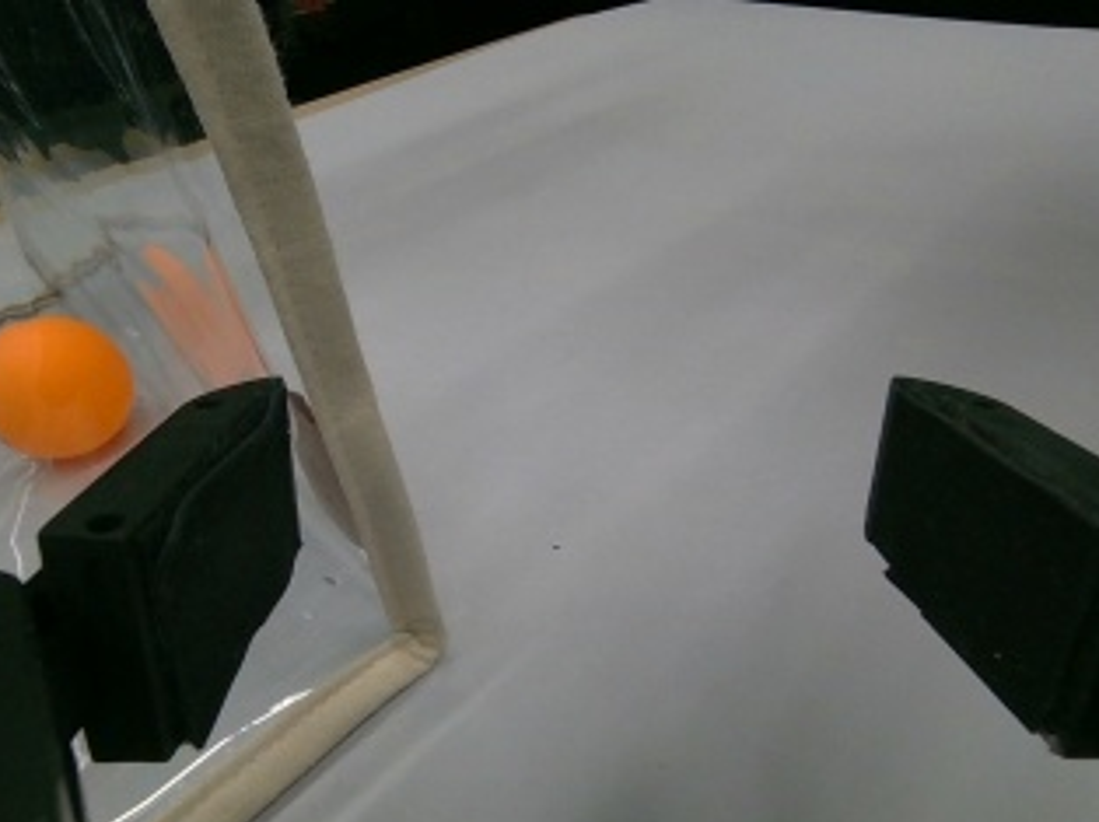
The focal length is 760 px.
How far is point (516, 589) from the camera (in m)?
0.174
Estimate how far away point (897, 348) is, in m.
0.235
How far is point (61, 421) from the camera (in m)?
0.203
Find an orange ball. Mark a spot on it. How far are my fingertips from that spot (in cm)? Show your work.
Where the fingertips would meet: pixel (599, 433), depth ≈ 11.2 cm
Orange ball: pixel (50, 372), depth ≈ 20.1 cm
Forward = object depth − fingertip depth = 20.1 − 11.2 = 8.9 cm
Right of the fingertips ≈ -13.8 cm
Down from the fingertips ≈ -1.5 cm
Total distance = √(forward² + right² + down²) = √(8.9² + (-13.8)² + (-1.5)²) = 16.5 cm
